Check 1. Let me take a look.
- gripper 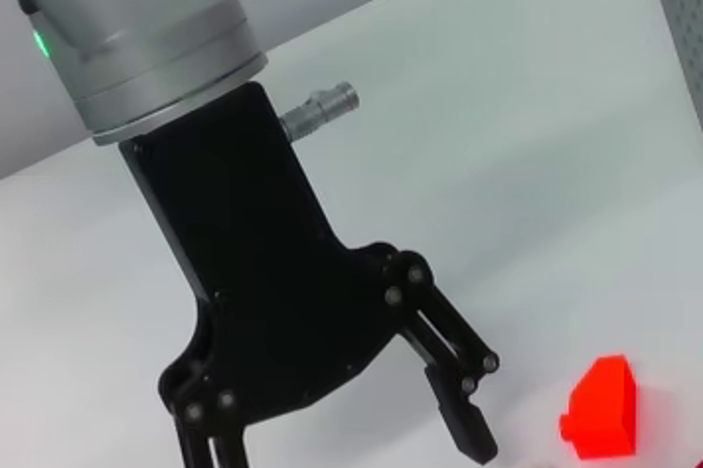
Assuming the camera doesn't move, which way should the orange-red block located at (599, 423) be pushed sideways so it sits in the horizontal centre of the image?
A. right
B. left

B

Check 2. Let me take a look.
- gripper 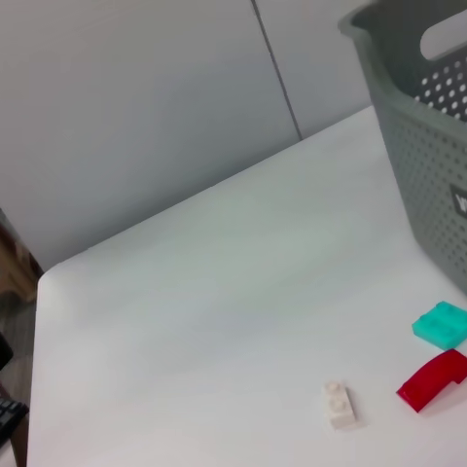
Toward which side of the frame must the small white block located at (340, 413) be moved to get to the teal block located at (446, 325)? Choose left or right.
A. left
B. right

B

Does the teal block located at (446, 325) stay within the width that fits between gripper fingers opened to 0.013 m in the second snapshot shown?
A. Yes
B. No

B

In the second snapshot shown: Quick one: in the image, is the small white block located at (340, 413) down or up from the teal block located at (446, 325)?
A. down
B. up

A

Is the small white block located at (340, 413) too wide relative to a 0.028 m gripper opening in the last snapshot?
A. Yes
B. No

B

